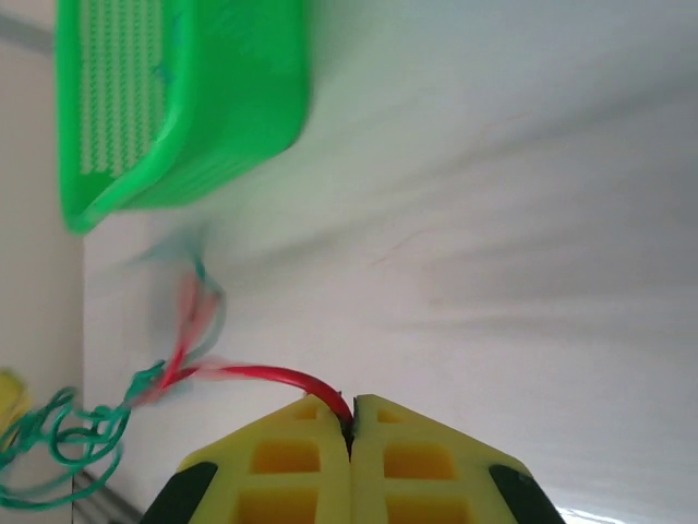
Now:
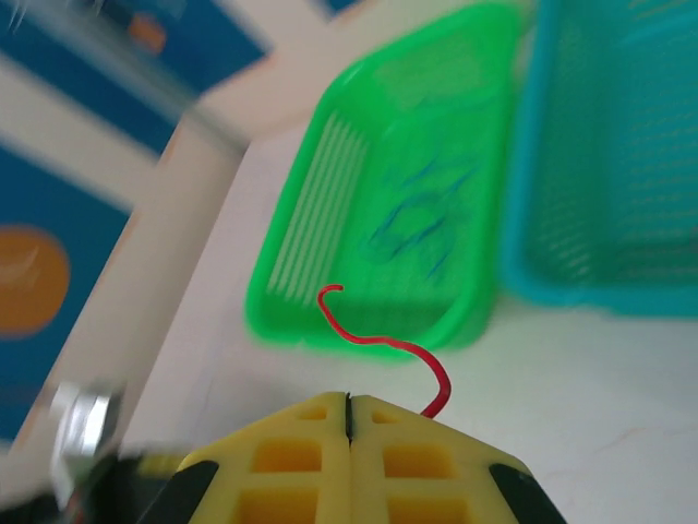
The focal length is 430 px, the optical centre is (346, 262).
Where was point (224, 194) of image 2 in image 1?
hidden
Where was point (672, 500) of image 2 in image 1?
[530, 201]
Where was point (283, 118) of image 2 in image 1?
out of view
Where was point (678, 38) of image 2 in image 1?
out of view
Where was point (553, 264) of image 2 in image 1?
out of view
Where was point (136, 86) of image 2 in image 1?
out of view
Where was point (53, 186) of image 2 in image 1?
out of view
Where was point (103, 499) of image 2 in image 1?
out of view
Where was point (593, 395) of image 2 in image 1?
[427, 118]
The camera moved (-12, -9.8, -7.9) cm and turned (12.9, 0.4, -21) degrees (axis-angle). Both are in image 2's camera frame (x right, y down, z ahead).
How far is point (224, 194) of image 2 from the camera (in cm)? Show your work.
Same point in image 1: hidden, so can't triangulate
Estimated depth: about 90.7 cm
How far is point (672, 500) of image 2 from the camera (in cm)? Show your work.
Same point in image 1: (530, 201)
Lens distortion: small
With the camera's turn undone = (530, 201) rotated by (-12.9, -0.4, 21) degrees = (521, 366)
Parallax in x = 521 - 672 = -151 px
Pixels from centre = 521 - 346 = 175 px
Depth = (focal length * move right - pixels from centre * move ahead) / parallax = (430 * (-12) - 175 * (-7.9)) / (-151) = (-5160 - (-1382.5)) / (-151) = -3777.5 / (-151) = 25.0 cm
